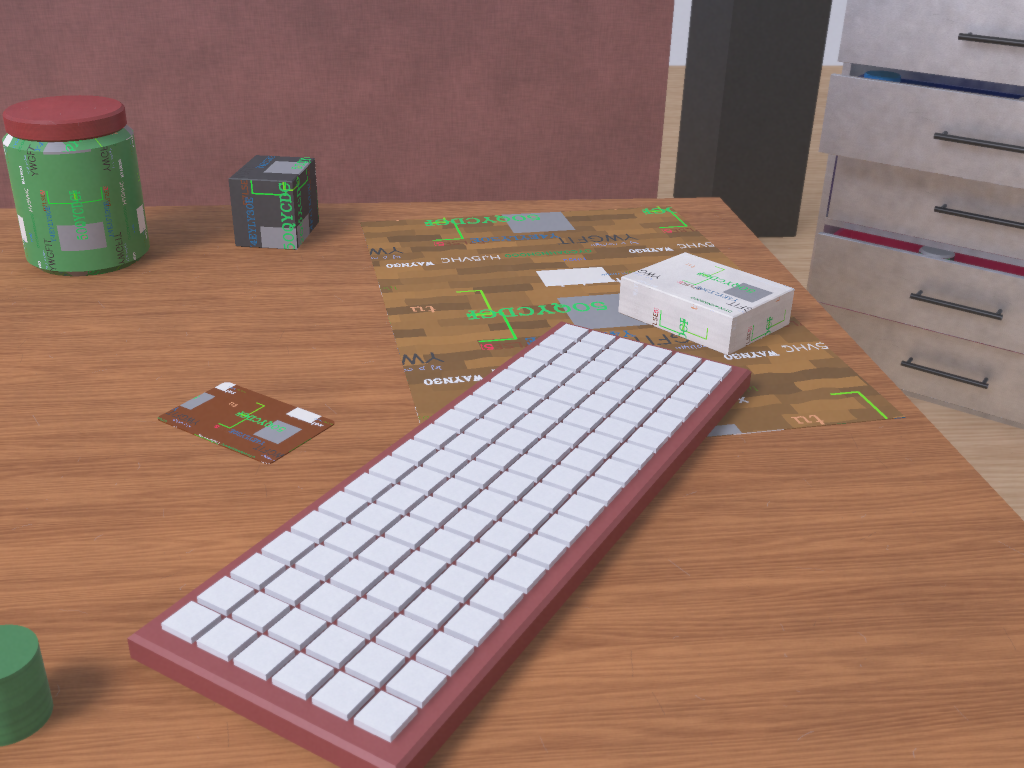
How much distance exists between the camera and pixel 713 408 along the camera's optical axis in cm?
58.6

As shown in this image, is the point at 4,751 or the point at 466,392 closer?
the point at 4,751

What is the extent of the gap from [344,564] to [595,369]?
0.221 meters

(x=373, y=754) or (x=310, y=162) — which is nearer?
(x=373, y=754)

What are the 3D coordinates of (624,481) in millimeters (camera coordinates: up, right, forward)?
(-47, 55, 513)

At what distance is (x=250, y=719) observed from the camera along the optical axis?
39.1 centimetres

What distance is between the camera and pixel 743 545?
49.8cm

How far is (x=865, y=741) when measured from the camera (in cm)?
39.2

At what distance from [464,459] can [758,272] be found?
0.374 meters

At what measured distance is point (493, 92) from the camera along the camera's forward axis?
1164 mm

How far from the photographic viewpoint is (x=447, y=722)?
1.250ft

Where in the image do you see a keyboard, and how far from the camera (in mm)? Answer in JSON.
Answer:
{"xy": [443, 550], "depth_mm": 461}

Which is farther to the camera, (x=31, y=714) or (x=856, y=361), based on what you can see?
(x=856, y=361)

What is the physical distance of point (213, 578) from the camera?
0.445 metres

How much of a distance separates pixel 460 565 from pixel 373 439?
14.2 cm

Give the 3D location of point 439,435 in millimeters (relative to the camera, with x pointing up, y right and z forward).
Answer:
(-27, -38, 548)

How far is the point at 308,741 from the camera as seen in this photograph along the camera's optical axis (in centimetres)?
37.6

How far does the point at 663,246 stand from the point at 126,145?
1.360ft
